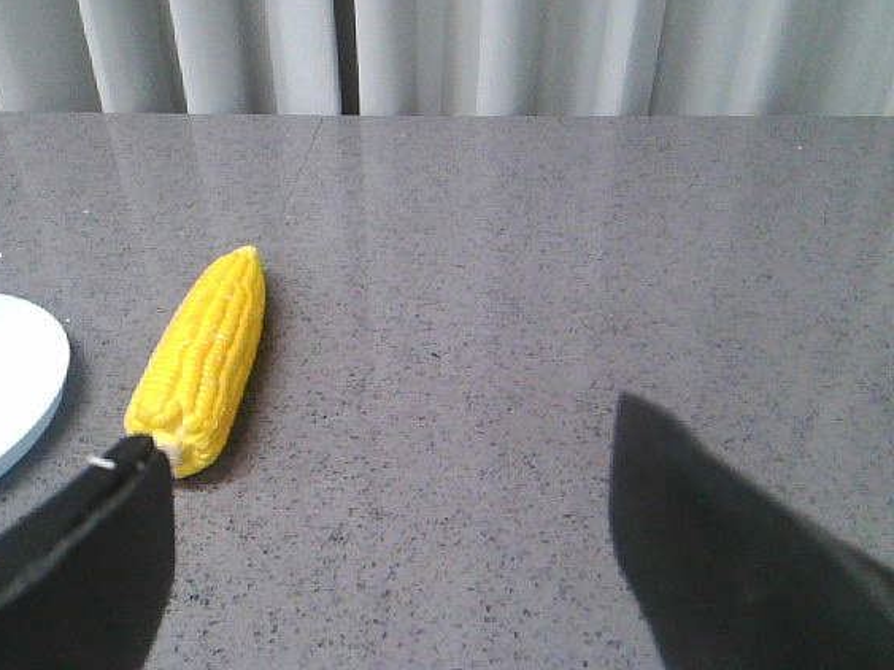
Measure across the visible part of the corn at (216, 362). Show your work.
Actual span ≈ 4.7 cm
Edges: (162, 336), (247, 377)
Span in pixels = √((247 − 162)² + (377 − 336)²) = 94 px
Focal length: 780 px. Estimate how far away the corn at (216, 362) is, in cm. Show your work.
Depth = focal length × actual span / span in pixels = 780 × 4.7 / 94 = 39.0 cm
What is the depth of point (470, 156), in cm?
66.9
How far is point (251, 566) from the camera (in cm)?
33.7
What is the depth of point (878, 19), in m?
0.68
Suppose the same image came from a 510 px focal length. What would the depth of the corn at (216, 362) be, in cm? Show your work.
Depth = focal length × actual span / span in pixels = 510 × 4.7 / 94 = 25.5 cm
